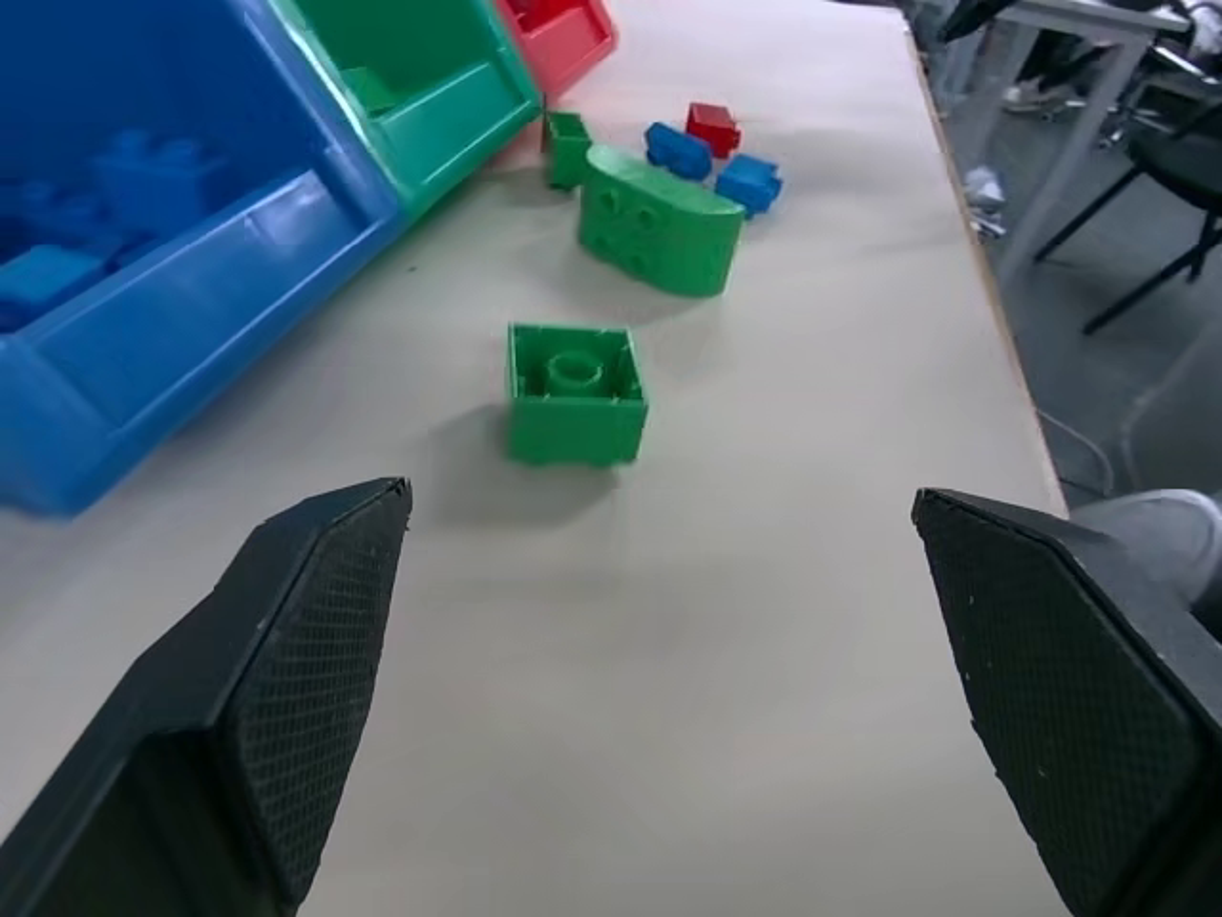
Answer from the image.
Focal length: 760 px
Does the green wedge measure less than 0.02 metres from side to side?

no

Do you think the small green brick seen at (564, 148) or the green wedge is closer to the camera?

The green wedge is closer.

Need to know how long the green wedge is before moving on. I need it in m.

It's 0.057 metres long.

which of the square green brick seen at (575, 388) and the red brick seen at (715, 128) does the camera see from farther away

Looks like the red brick.

